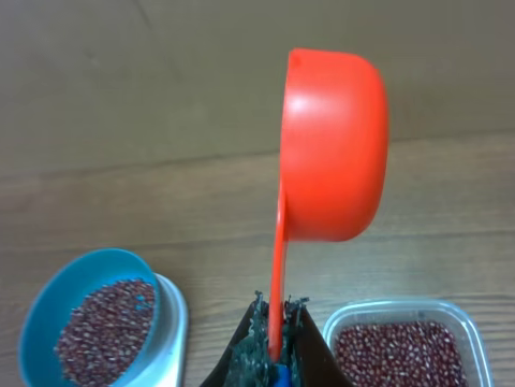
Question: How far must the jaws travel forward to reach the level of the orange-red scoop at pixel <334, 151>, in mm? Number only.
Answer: 17

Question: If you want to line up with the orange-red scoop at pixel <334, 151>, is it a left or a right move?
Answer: right

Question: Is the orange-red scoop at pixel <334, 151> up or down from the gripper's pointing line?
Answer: up

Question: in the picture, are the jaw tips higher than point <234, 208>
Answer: no

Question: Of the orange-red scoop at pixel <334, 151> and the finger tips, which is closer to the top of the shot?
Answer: the orange-red scoop at pixel <334, 151>

